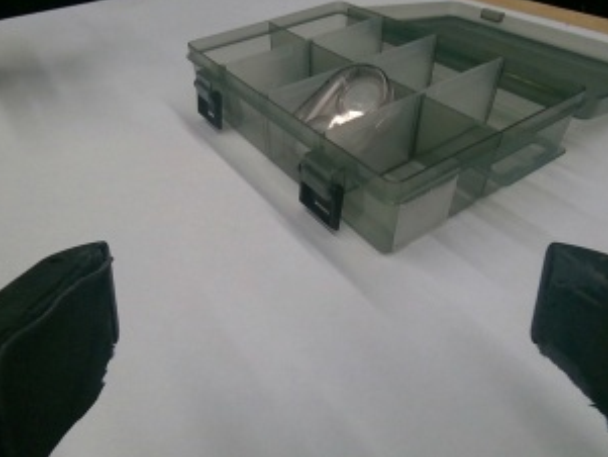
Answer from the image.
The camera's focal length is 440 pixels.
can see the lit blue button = no
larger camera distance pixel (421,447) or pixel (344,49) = pixel (344,49)
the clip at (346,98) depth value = 9.0 inches
